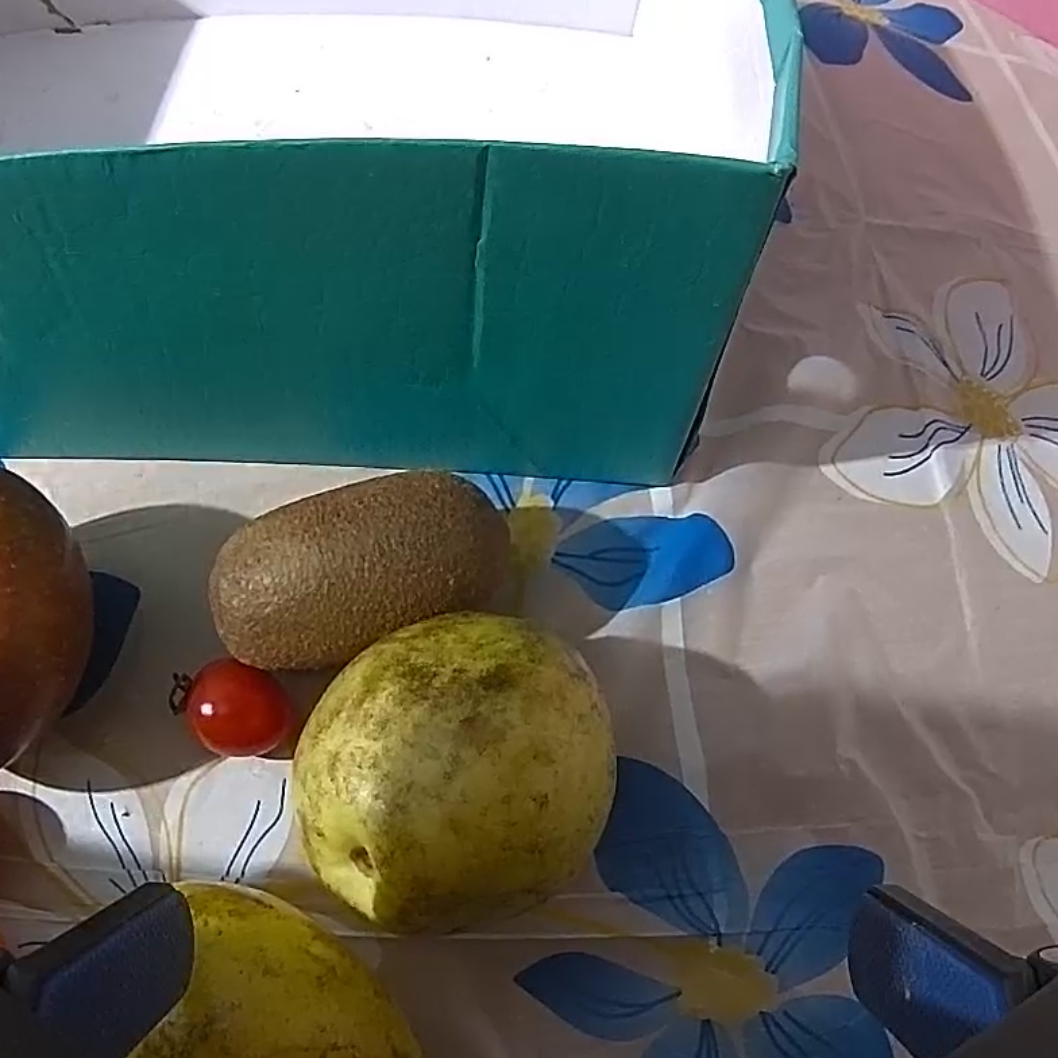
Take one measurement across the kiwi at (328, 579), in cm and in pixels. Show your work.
Physical size ≈ 6.5 cm
Endpoints: (213, 623), (503, 514)
Apparent size = √((503 − 213)² + (623 − 514)²) = 310 px
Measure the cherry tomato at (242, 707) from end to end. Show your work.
Physical size ≈ 2.5 cm
Endpoints: (182, 707), (293, 707)
Apparent size = 293 − 182 = 111 px
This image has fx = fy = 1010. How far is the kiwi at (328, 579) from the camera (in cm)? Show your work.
Distance from the camera = focal length × physical size / apparent size = 1010 × 6.5 / 310 = 21.2 cm
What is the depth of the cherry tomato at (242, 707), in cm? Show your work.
Distance from the camera = focal length × physical size / apparent size = 1010 × 2.5 / 111 = 22.7 cm
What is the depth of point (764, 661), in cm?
23.9
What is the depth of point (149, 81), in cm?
29.7
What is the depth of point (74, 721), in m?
0.222
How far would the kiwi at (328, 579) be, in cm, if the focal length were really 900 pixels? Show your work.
Distance from the camera = focal length × physical size / apparent size = 900 × 6.5 / 310 = 18.9 cm
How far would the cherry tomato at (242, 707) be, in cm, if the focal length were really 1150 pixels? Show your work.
Distance from the camera = focal length × physical size / apparent size = 1150 × 2.5 / 111 = 25.9 cm
